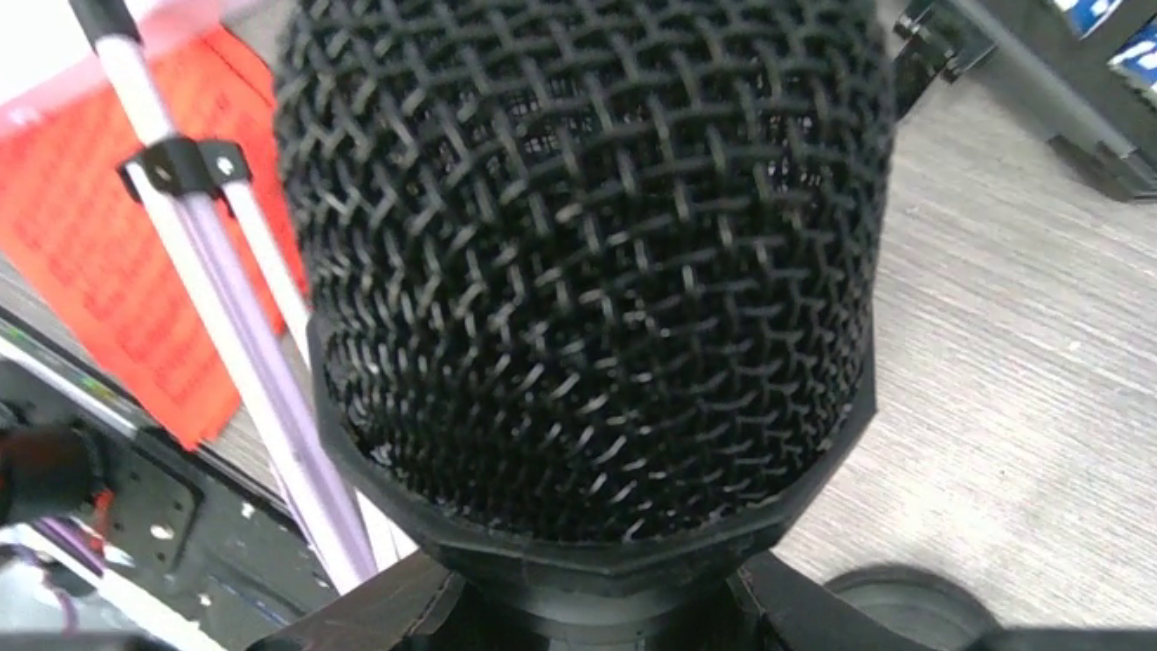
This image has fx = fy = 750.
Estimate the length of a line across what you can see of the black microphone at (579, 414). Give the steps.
Real span: about 5.8 cm
Endpoints: (320, 414), (871, 414)
Span in the image = 871 - 320 = 551 px
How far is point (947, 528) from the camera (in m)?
0.358
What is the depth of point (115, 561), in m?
0.514
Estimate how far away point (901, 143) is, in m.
0.343
